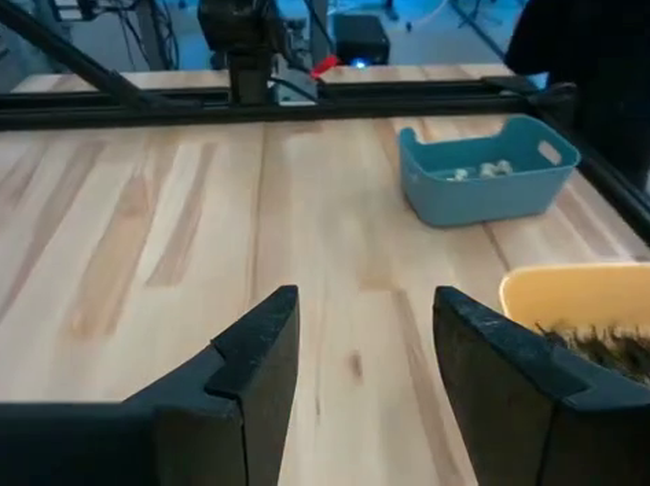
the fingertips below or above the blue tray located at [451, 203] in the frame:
Below.
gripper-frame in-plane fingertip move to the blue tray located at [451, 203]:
Right 3.5 inches, down 2.0 inches.
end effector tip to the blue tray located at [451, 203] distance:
11.7 inches.
